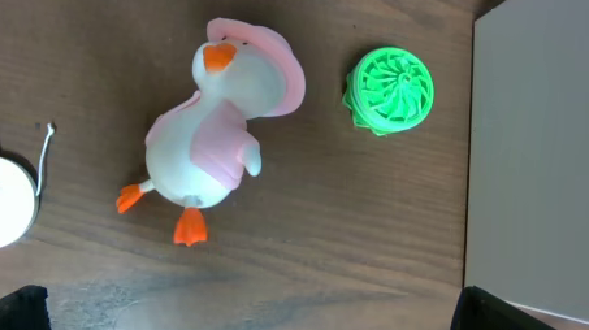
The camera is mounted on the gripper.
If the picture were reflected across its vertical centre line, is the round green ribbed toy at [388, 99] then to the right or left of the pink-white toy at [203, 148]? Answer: left
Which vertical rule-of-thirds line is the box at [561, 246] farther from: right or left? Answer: left
